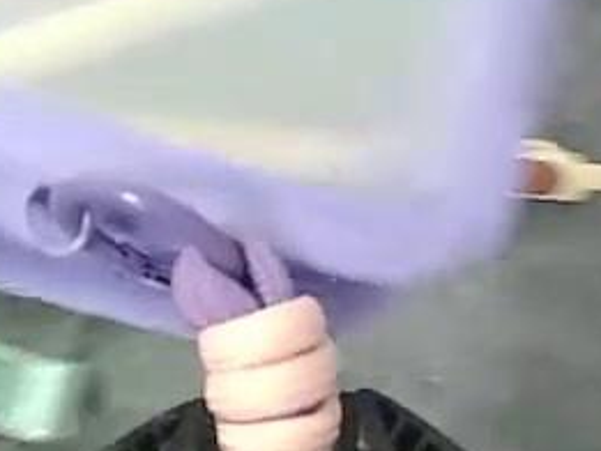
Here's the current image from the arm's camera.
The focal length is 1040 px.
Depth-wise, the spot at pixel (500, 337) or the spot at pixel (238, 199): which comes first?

The spot at pixel (238, 199).

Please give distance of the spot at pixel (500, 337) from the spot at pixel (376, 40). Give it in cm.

Roughly 7.1 centimetres.

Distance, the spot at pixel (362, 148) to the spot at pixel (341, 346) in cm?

Roughly 4.3 centimetres.

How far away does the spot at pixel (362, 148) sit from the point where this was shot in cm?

Roughly 22.6 centimetres.

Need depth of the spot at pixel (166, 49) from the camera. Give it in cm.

Roughly 23.6 centimetres.

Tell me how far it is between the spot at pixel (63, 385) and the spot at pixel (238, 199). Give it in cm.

Roughly 9.0 centimetres.

